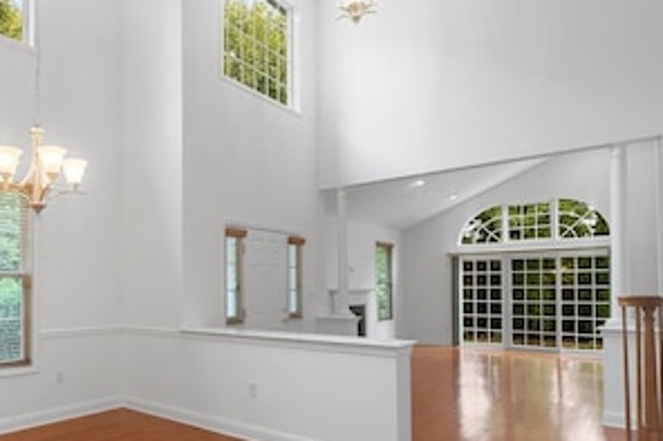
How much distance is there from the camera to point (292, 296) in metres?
6.52

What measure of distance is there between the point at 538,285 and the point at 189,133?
782 centimetres

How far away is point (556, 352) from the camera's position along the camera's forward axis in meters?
10.3

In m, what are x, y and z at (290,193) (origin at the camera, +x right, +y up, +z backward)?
(-0.59, 0.29, -6.52)

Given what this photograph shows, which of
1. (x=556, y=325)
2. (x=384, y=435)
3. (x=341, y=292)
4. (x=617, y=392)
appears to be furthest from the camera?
(x=556, y=325)

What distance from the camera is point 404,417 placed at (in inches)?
139

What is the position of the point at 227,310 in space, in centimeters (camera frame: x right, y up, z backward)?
(-114, -96, -537)

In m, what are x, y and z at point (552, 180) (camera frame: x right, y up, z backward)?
(3.56, 0.58, -10.46)

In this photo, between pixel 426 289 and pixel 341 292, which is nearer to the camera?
pixel 341 292

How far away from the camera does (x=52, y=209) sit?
171 inches

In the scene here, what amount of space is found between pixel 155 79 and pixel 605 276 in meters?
8.46

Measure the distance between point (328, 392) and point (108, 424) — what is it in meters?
2.06

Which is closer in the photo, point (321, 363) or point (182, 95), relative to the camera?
point (321, 363)

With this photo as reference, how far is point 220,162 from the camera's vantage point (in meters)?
5.39

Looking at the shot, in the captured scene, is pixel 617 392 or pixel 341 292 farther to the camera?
pixel 341 292

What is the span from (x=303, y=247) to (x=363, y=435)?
136 inches

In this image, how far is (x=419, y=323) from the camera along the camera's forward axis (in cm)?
1123

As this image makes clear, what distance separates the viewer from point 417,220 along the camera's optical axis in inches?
443

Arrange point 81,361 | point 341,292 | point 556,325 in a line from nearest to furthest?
point 81,361 → point 341,292 → point 556,325

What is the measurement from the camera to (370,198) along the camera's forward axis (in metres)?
8.36

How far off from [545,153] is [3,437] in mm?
5613

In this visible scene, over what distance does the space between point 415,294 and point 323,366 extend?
25.4 ft

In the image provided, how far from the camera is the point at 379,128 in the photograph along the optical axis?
6.81 meters
